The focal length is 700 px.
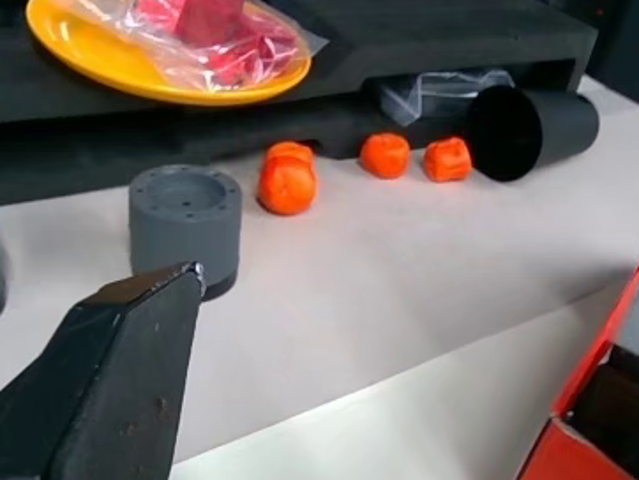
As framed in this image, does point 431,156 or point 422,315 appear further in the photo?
point 431,156

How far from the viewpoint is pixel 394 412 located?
1.185 feet

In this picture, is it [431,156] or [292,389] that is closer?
[292,389]

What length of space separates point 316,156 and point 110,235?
19.1 cm

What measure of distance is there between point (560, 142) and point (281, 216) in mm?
250

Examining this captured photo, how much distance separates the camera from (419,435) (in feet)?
1.148

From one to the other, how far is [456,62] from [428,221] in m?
0.146

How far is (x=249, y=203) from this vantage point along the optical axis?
51.1 centimetres

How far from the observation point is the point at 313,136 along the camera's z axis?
0.562 meters

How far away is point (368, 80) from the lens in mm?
583

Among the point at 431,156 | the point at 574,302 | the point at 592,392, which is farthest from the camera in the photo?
the point at 431,156

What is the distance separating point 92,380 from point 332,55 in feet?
1.613

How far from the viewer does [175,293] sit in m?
0.097

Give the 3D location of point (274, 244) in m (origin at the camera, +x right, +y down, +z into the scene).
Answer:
(-0.030, 0.003, 0.476)

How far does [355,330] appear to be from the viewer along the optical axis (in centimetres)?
41.2

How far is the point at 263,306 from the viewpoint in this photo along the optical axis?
42.1 cm

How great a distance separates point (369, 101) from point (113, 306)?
528 mm

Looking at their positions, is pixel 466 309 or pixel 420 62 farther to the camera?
pixel 420 62

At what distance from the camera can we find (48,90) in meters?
0.435

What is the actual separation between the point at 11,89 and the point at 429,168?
0.315 metres

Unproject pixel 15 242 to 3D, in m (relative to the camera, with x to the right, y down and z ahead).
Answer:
(-0.184, 0.002, 0.439)

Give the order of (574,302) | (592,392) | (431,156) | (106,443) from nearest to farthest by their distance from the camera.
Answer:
(106,443)
(592,392)
(574,302)
(431,156)

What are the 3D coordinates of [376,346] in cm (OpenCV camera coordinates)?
(3.4, 6.2, 40.2)
